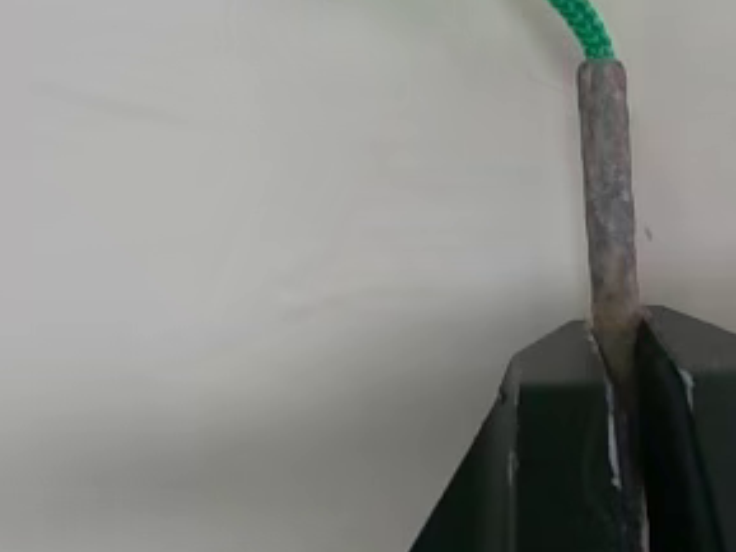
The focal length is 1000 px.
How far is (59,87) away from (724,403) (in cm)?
7.6

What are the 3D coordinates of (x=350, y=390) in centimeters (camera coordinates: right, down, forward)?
(-0.2, 1.2, 10.2)

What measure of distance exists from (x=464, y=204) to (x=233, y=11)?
3.2 centimetres

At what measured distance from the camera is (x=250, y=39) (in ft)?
0.355

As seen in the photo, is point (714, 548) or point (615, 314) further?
point (615, 314)

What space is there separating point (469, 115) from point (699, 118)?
0.024 meters

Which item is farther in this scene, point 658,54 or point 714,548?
point 658,54

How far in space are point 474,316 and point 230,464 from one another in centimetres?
2.8

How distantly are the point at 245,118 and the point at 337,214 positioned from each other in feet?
0.047

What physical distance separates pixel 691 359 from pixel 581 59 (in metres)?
0.039

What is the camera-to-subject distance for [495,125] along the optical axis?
10.4 cm

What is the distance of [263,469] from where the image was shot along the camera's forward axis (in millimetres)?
101

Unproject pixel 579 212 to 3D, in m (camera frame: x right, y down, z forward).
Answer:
(0.022, -0.007, 0.101)

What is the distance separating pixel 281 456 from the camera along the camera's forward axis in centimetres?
10.2

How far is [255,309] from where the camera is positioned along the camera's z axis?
10.5 centimetres

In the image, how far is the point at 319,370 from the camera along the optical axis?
10.3cm

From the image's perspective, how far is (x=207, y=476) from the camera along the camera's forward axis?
4.03 inches

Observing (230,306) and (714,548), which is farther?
(230,306)

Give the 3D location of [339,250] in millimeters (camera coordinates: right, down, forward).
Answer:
(-3, -3, 105)

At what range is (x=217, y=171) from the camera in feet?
0.353

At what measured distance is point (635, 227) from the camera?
0.100 m
